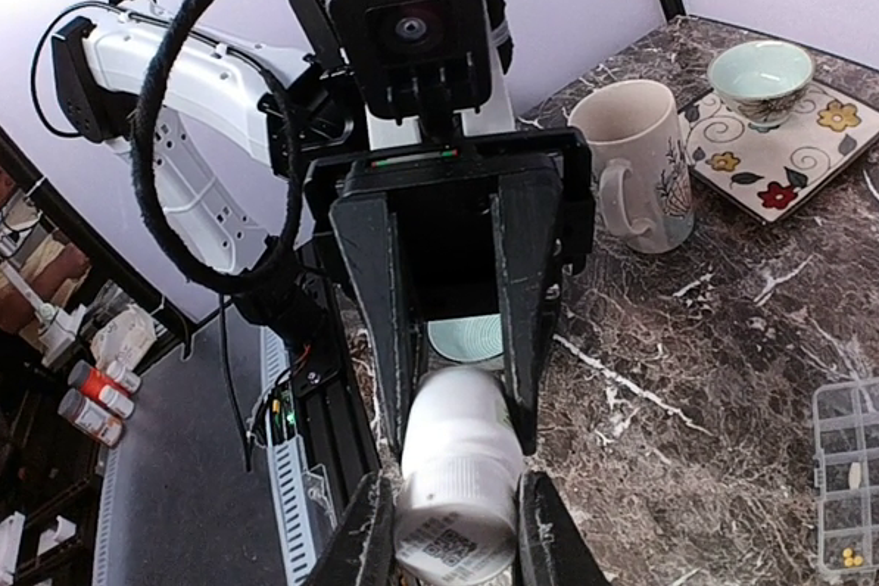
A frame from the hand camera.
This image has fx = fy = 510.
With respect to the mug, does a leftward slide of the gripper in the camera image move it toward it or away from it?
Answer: Away from it
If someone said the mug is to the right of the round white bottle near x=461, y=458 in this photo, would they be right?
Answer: Yes
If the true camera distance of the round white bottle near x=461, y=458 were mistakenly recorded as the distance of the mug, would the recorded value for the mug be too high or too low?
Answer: Too low
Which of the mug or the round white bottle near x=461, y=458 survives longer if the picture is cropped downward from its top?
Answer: The round white bottle
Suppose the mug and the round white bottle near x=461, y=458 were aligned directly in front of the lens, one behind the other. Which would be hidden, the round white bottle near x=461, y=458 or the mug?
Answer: The mug
